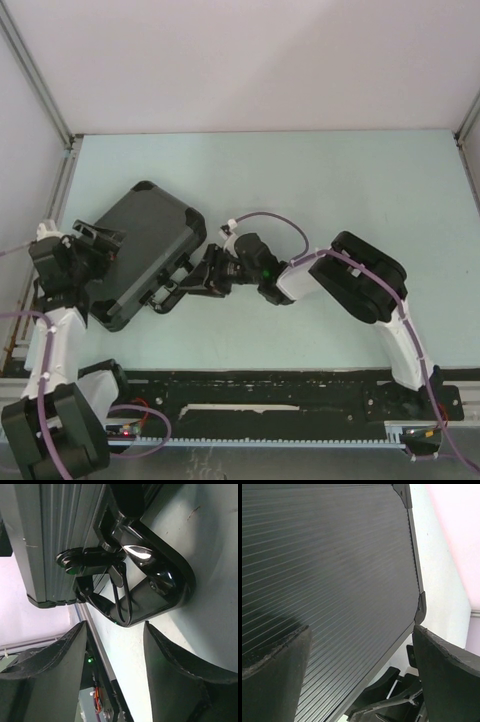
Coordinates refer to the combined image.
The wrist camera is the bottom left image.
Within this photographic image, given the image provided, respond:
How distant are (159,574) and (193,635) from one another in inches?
1.88

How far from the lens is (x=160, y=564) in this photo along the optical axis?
4.28 inches

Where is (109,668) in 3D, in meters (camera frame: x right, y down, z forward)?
(-0.016, 0.106, 0.345)

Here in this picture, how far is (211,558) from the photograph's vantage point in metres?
0.110

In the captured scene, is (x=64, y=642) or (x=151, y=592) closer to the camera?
(x=64, y=642)

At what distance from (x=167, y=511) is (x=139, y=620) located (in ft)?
0.269

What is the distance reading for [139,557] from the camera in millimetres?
112

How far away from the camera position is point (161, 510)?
0.145m

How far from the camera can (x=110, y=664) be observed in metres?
0.347

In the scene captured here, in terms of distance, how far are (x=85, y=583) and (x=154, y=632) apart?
10.5 cm

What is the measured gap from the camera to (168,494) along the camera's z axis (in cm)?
13.5

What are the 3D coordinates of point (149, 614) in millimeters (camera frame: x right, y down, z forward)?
(21, 8, 152)

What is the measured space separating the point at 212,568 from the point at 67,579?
13.7 centimetres

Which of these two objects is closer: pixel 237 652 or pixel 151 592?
pixel 237 652

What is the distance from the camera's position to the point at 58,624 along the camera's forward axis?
2.343 ft

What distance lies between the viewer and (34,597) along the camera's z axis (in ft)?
0.816

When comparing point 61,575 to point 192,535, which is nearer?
point 192,535
